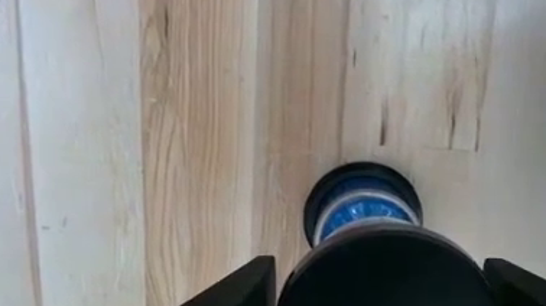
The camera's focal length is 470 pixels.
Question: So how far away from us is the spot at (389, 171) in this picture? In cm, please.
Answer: Roughly 17.8 centimeters from the viewpoint.

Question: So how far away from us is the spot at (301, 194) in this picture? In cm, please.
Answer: Roughly 18.6 centimeters from the viewpoint.

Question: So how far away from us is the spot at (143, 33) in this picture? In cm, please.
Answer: Roughly 18.7 centimeters from the viewpoint.

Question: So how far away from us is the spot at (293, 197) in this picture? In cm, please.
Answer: Roughly 18.7 centimeters from the viewpoint.

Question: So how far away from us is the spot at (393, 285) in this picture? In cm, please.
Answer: Roughly 8.5 centimeters from the viewpoint.

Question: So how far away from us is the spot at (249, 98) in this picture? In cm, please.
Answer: Roughly 18.4 centimeters from the viewpoint.

